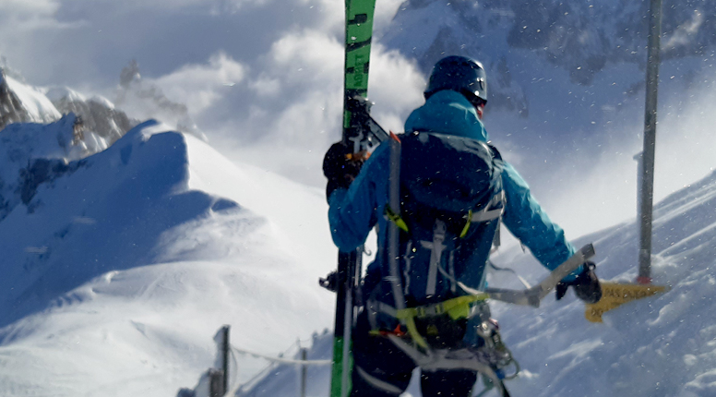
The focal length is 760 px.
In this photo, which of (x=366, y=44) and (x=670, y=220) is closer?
(x=366, y=44)

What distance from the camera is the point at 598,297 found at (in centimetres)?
511

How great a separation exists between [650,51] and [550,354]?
3347 mm

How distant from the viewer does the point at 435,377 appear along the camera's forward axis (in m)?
4.84

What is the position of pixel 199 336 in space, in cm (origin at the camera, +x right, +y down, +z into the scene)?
(-833, 727, 3967)

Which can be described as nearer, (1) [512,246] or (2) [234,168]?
(1) [512,246]

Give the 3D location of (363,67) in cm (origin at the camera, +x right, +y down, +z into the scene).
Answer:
(6, -131, 769)

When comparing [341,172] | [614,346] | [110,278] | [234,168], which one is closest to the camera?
[341,172]

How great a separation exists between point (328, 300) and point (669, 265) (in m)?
41.5

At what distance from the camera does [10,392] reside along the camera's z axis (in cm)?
3110

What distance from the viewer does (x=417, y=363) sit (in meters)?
4.78

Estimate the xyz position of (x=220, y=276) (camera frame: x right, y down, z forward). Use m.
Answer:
(-8.62, 4.88, 47.19)

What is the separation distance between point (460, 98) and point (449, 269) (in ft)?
3.52

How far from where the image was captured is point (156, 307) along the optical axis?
4334cm

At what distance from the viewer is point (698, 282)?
6.89 metres

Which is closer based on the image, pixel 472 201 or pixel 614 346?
pixel 472 201

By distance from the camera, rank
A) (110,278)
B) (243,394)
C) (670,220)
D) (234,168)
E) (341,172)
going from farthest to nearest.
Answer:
(234,168), (110,278), (243,394), (670,220), (341,172)

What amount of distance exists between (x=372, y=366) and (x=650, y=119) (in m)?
3.25

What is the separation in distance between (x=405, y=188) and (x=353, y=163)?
1.12 meters

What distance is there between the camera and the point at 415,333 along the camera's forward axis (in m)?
4.63

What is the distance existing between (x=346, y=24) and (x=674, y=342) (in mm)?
4305

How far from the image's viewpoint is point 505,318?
433 inches

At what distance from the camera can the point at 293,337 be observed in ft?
136
